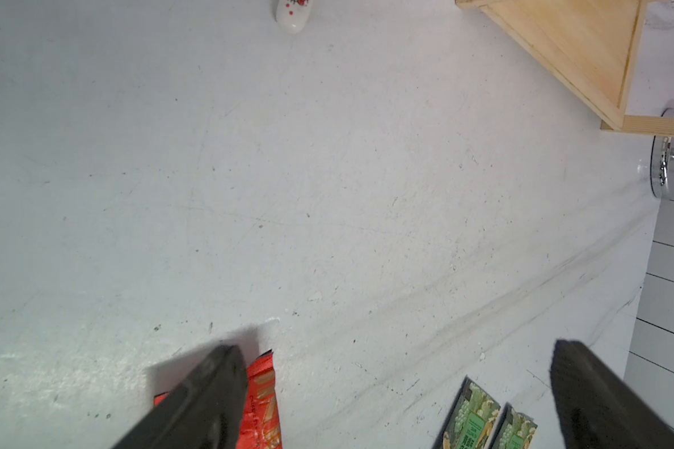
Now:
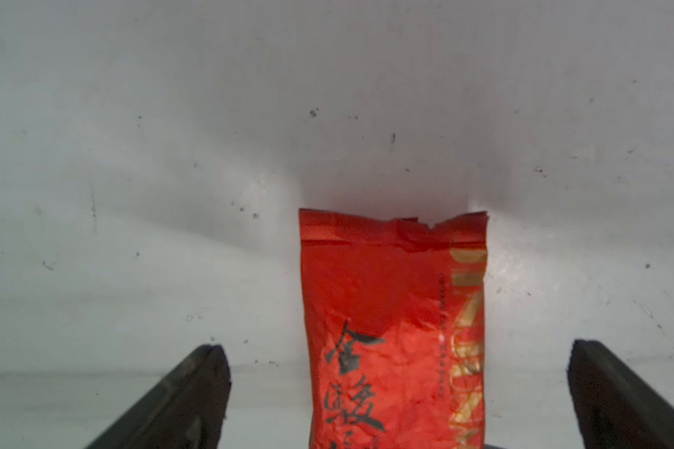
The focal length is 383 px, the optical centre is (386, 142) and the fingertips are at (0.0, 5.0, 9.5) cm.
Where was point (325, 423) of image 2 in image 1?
out of view
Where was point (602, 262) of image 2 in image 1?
[333, 348]
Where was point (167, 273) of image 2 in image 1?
out of view
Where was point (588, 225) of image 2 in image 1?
[323, 333]
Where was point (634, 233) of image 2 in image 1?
[344, 328]
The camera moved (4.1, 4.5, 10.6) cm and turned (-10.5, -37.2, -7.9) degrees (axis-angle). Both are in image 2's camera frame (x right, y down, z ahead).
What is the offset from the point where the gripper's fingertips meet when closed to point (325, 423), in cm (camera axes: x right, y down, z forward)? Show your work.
In image 1: out of view, so can't triangulate
Estimated depth ≈ 11.6 cm
Right of the camera ≈ -1.9 cm
Down from the camera ≈ 8.0 cm
From the fingertips = (right, down, depth) − fingertips = (-1.9, 8.0, 11.6) − (0.0, 5.0, 9.5) = (-1.9, 3.0, 2.1) cm
Would the fingertips close on that exact spot? no
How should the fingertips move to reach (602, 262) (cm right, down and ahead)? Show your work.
In image 1: (333, 348)
Lens distortion: small, but non-square pixels can throw off triangulation
Estimated depth ≈ 12.7 cm
Right of the camera ≈ 7.1 cm
Down from the camera ≈ 3.7 cm
From the fingertips = (right, down, depth) − fingertips = (7.1, 3.7, 12.7) − (0.0, 5.0, 9.5) = (7.1, -1.3, 3.2) cm
Would the fingertips close on that exact spot? no
